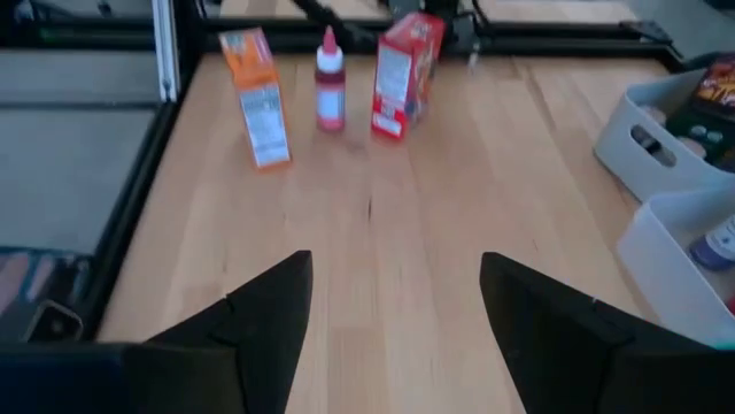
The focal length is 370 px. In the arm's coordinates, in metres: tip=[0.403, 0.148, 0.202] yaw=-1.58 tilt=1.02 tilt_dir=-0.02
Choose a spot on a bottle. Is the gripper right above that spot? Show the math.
Bottle: at (330, 92)
Where the gripper would land: (374, 406)
Gap right in the image ≈ -0.049 m
Gap up in the image ≈ 0.301 m
Image right, in the arm's axes = (cos(yaw), sin(yaw)) = (cos(-1.58), sin(-1.58)) = (-0.009, -1.000)
Image up, in the arm's axes = (-sin(yaw), cos(yaw)) = (1.000, -0.009)
Move = gap right × image right + gap up × image up = -0.049 × (-0.009, -1.000) + 0.301 × (1.000, -0.009) = (0.301, 0.046) m
Target = tip + move = (0.403, 0.148) + (0.301, 0.046) = (0.704, 0.194) m
Length of the move = √(0.301² + 0.046²) = 0.304 m
Lined up (within 0.02 m)? 0.304 ≥ 0.02, so no
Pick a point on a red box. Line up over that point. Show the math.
Red box: at (404, 74)
Where the gripper would land: (374, 406)
Gap right in the image ≈ 0.030 m
Gap up in the image ≈ 0.283 m
Image right, in the arm's axes = (cos(yaw), sin(yaw)) = (cos(-1.58), sin(-1.58)) = (-0.009, -1.000)
Image up, in the arm's axes = (-sin(yaw), cos(yaw)) = (1.000, -0.009)
Move = gap right × image right + gap up × image up = 0.030 × (-0.009, -1.000) + 0.283 × (1.000, -0.009) = (0.283, -0.033) m
Target = tip + move = (0.403, 0.148) + (0.283, -0.033) = (0.686, 0.115) m
Length of the move = √(0.283² + (-0.033)²) = 0.285 m
Lined up before moving (within 0.02 m)? 0.285 ≥ 0.02, so no
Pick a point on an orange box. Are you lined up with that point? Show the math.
Orange box: at (258, 97)
Where the gripper would land: (374, 406)
Gap right in the image ≈ -0.107 m
Gap up in the image ≈ 0.236 m
Image right, in the arm's axes = (cos(yaw), sin(yaw)) = (cos(-1.58), sin(-1.58)) = (-0.009, -1.000)
Image up, in the arm's axes = (-sin(yaw), cos(yaw)) = (1.000, -0.009)
Move = gap right × image right + gap up × image up = -0.107 × (-0.009, -1.000) + 0.236 × (1.000, -0.009) = (0.237, 0.105) m
Target = tip + move = (0.403, 0.148) + (0.237, 0.105) = (0.640, 0.253) m
Length of the move = √(0.237² + 0.105²) = 0.259 m
Lined up (within 0.02 m)? 0.259 ≥ 0.02, so no
